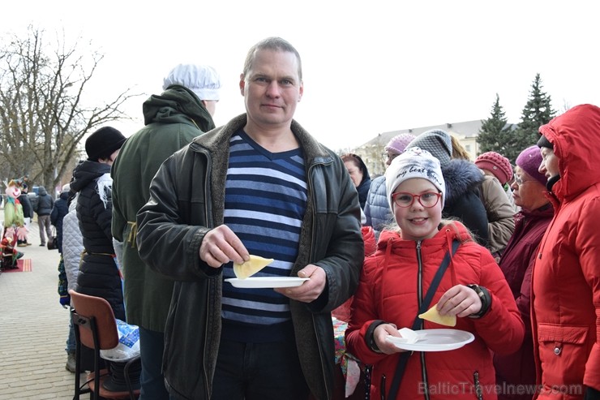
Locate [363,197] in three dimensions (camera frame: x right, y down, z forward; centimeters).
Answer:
(90, -3, 652)

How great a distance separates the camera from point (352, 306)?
223cm

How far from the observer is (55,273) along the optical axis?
11547 mm

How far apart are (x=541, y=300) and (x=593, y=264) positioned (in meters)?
0.34

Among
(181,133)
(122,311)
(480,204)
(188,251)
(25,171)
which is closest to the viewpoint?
(188,251)

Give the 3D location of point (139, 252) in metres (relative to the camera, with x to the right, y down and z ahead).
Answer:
(-0.67, 0.22, 1.94)

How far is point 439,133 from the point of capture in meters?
3.64

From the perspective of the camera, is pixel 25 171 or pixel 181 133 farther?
pixel 25 171

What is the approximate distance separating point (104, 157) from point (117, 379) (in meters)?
1.99

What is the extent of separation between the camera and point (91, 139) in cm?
434

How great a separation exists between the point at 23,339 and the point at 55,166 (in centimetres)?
2165

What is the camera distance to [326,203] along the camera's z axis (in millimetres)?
2035

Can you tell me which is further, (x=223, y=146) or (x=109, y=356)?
(x=109, y=356)

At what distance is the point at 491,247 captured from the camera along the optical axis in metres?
3.63

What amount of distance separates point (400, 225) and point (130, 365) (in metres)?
2.37

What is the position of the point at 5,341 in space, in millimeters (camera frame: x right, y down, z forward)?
(-4057, 1953, 6359)

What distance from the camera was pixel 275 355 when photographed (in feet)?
6.50

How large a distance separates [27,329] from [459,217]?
6.74 m

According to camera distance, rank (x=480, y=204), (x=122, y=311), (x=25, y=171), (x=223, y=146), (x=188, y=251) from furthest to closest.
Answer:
(x=25, y=171)
(x=122, y=311)
(x=480, y=204)
(x=223, y=146)
(x=188, y=251)

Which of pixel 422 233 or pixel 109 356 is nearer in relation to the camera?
pixel 422 233

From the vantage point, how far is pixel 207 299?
6.22 ft

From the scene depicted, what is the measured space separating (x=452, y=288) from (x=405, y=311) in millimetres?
292

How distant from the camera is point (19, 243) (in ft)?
57.4
